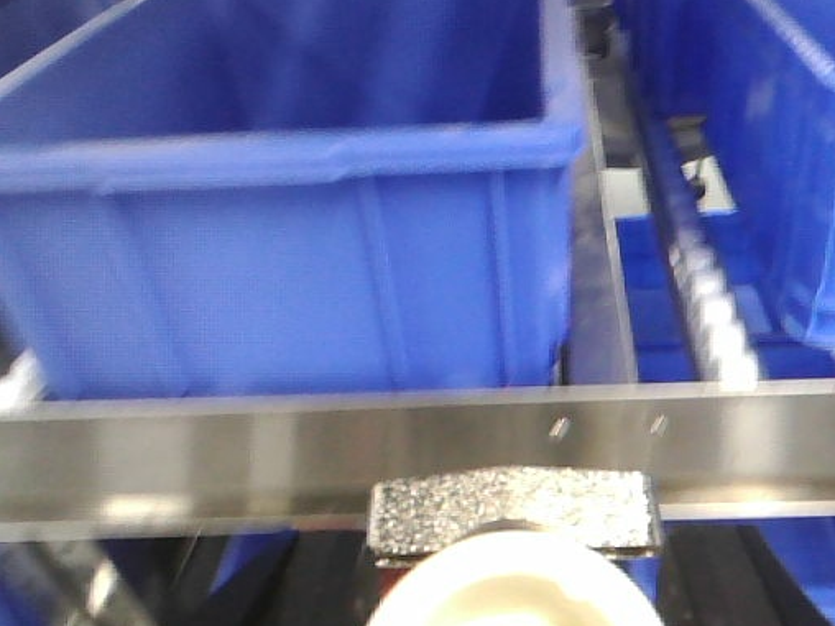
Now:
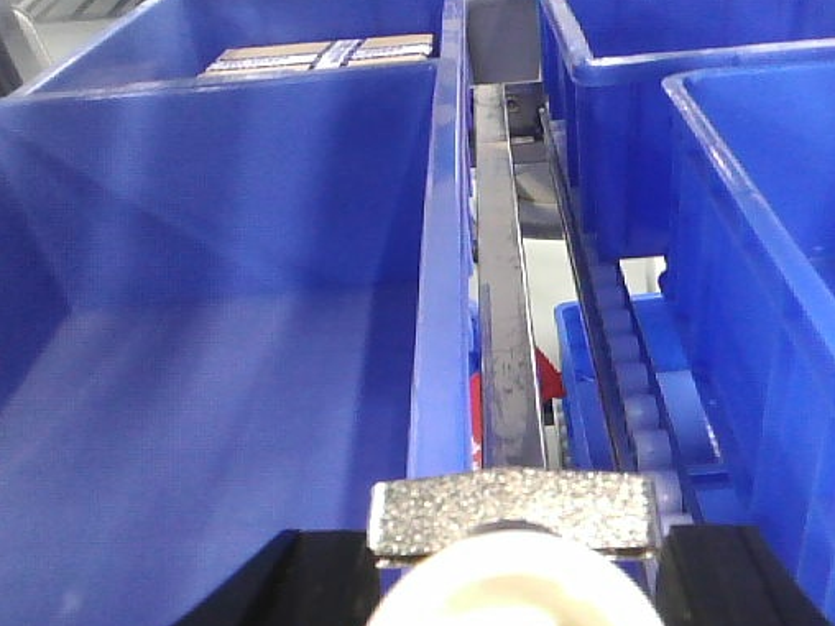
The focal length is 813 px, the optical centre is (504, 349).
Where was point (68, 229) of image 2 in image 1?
[254, 63]
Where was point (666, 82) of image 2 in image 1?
out of view
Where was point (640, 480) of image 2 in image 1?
on the gripper
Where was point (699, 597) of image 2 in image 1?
on the gripper
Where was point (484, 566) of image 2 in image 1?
moved
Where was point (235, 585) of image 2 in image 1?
on the gripper
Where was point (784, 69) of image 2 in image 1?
out of view
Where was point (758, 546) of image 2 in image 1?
on the gripper
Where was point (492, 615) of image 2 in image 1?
moved
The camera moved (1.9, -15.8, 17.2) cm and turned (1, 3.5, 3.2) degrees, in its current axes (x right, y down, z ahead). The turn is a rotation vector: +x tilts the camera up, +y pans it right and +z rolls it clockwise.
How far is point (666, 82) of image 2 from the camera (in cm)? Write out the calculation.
In image 1: out of view, so can't triangulate
Depth by eye ≈ 56.4 cm
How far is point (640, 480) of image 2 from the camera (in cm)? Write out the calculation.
In image 1: it moves with the camera, so can't triangulate
Depth by eye ≈ 11.8 cm
